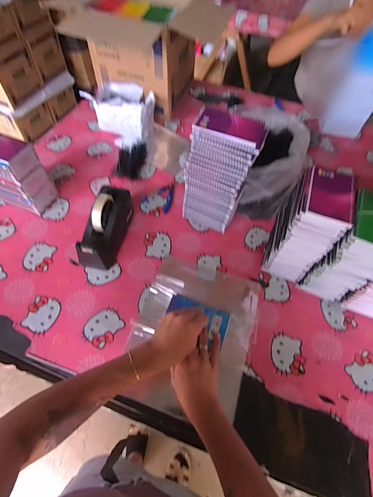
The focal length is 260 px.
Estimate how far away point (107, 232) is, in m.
0.609
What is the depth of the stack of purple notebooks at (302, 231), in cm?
59.0
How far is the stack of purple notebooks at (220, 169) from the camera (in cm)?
64.4
